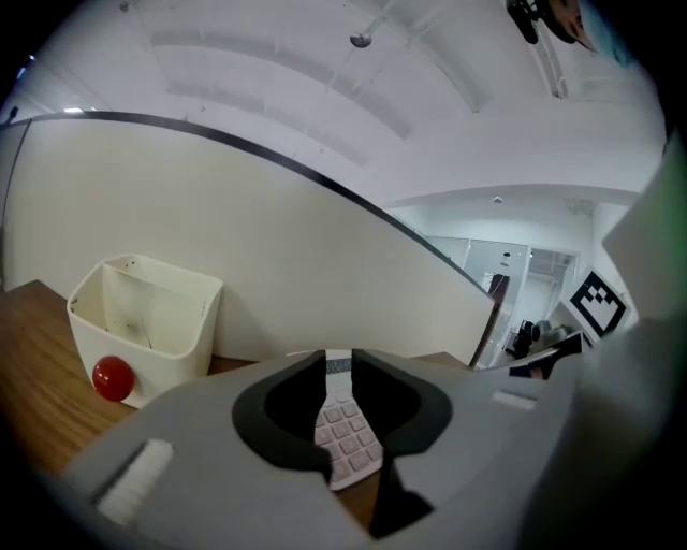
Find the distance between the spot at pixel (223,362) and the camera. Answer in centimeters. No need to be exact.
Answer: Looks like 17 centimeters.
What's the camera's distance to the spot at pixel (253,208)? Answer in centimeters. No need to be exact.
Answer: Estimated at 16 centimeters.
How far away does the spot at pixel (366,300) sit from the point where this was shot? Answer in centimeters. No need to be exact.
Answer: Roughly 26 centimeters.
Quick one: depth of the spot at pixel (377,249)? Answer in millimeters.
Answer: Around 245 millimeters.
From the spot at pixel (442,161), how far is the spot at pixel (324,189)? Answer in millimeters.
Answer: It comes to 2721 millimeters.
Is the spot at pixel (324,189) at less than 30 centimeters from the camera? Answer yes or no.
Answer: yes
